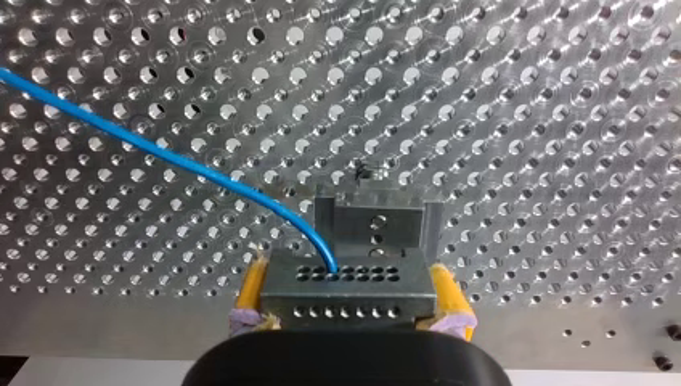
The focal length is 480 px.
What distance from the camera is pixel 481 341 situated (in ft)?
1.14

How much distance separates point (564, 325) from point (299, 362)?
0.31 m

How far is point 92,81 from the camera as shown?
263 millimetres

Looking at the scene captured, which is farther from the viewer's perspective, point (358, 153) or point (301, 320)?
point (358, 153)

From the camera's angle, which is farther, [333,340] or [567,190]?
[567,190]

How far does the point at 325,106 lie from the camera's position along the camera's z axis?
10.41 inches

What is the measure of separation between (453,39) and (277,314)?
183 millimetres

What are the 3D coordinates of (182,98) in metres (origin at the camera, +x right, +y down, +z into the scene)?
(-0.088, -0.059, 0.266)

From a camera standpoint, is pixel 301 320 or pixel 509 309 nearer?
pixel 301 320

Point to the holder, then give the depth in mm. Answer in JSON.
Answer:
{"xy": [378, 221], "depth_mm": 148}

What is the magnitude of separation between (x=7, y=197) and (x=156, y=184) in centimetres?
9.8

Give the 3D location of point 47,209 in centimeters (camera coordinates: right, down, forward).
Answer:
(-18.6, 0.2, 30.7)

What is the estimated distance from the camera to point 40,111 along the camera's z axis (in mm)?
274

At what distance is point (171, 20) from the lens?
0.804 ft

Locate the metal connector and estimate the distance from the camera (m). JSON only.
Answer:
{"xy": [346, 279], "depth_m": 0.119}

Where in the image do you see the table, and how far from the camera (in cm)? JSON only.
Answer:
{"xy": [522, 121], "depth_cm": 26.3}

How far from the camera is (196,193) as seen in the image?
11.67 inches

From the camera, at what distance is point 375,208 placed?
14.7 cm

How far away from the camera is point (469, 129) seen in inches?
10.50

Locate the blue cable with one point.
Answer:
(159, 151)

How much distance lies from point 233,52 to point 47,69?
0.10 metres
